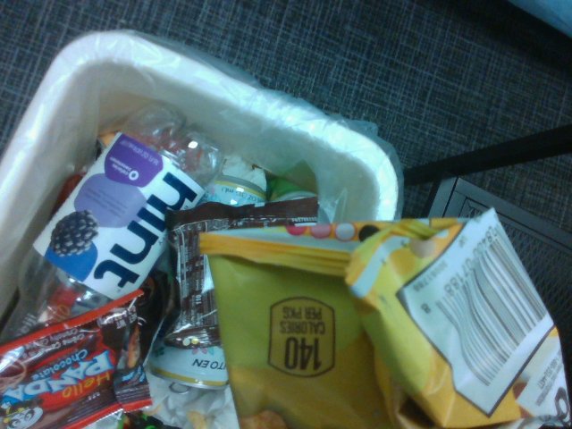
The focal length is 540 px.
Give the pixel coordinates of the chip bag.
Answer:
[304, 339]

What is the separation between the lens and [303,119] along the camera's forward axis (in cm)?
34.5

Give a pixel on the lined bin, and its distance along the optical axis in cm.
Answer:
[223, 82], 33.4 cm

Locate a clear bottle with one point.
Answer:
(135, 223)

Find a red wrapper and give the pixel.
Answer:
(63, 372)

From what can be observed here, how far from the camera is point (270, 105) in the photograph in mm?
340

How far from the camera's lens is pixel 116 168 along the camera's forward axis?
353 mm

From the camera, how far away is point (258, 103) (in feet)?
1.112
